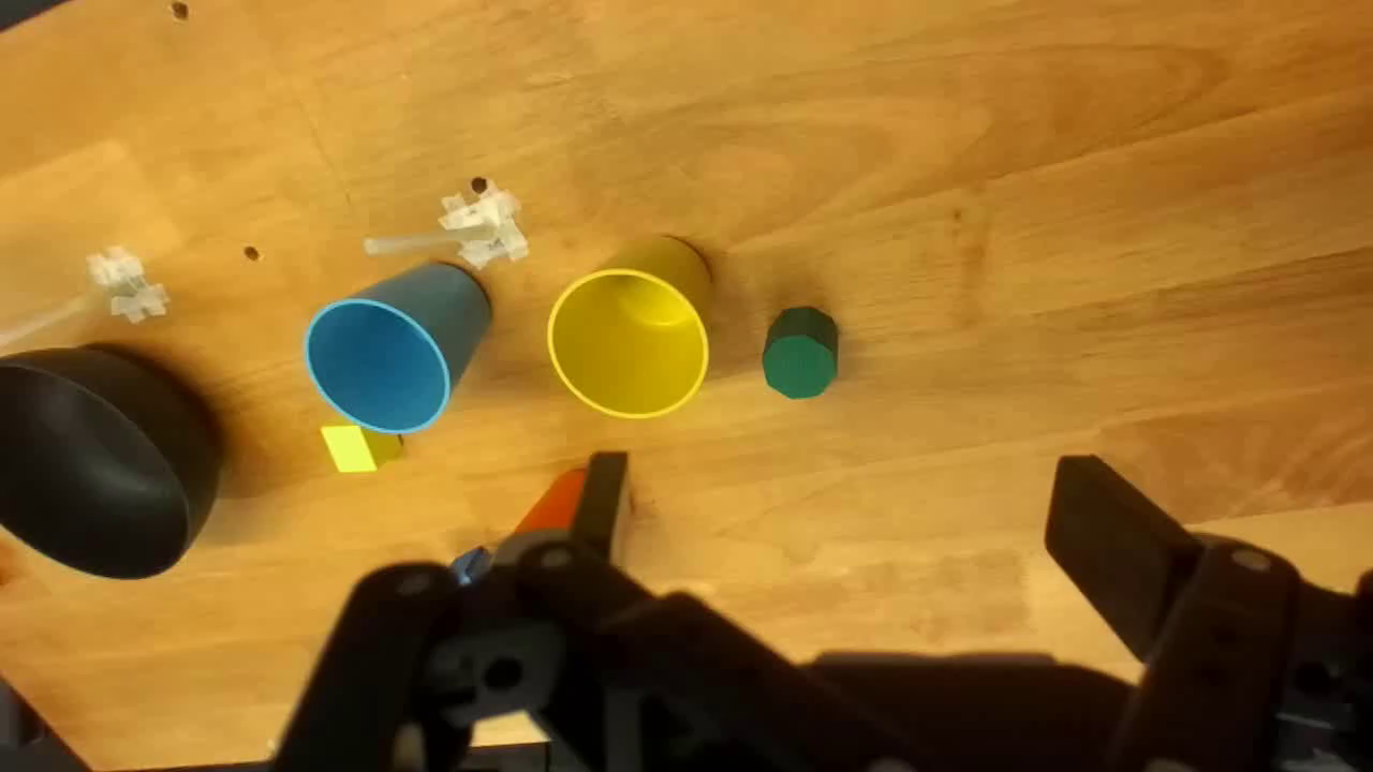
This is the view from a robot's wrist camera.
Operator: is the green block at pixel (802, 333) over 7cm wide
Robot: nope
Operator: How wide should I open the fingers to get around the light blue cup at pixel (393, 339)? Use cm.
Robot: 10.0cm
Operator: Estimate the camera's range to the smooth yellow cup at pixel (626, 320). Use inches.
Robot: 17.5in
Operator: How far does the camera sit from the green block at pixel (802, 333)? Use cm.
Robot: 40.4cm
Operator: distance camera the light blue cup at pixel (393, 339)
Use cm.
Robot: 46.4cm
